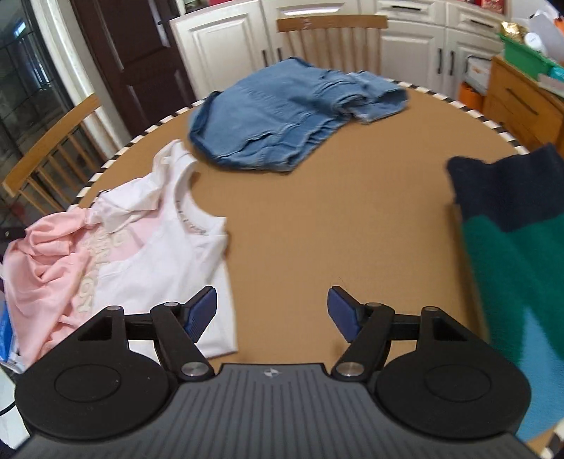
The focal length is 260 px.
Operator: How far back from the point at (314, 343) is the point at (220, 18) along the optical axis?
Robot: 65.5 centimeters
Operator: Is it the point at (423, 238) or the point at (408, 147) that's closer to the camera?
Robot: The point at (423, 238)
Operator: Tell me which of the point at (296, 285) and the point at (225, 56) is more distant from the lens.
Robot: The point at (225, 56)
Operator: How far does the point at (84, 263) lie from the point of view of this shot?
Robot: 28.5 centimeters
